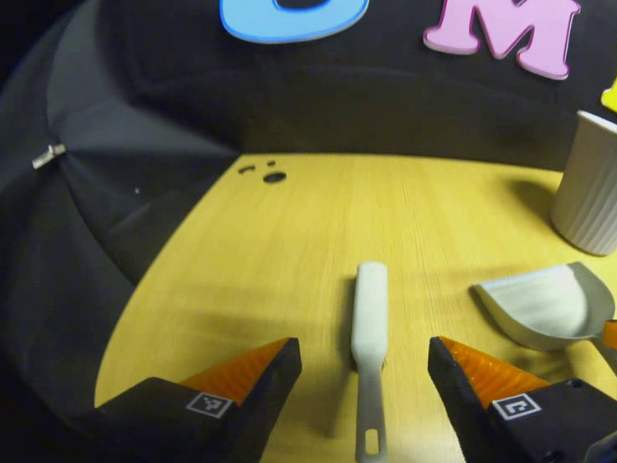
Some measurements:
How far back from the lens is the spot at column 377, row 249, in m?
About 0.370 m from the camera.
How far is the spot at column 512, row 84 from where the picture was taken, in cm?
About 34.6 cm.
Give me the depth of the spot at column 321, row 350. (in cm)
I'd estimate 25.9 cm.
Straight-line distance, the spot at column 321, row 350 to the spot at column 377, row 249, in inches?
Just about 7.2 in.
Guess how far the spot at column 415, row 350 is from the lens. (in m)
It's 0.240 m away.
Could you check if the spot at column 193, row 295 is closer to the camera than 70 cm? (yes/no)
yes
